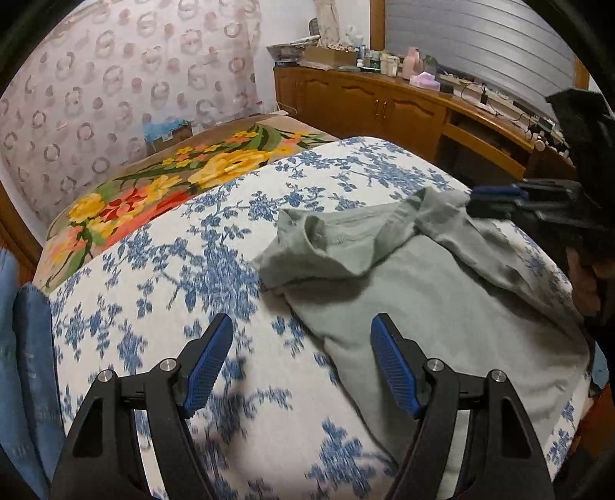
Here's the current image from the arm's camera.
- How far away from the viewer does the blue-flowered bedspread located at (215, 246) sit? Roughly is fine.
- 7 inches
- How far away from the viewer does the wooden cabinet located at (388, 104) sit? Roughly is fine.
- 41 inches
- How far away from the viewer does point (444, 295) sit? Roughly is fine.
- 6 inches
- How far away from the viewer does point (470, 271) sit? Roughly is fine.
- 6 inches
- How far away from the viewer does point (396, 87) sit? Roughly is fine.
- 37 inches
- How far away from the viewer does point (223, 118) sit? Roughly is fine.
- 61 inches
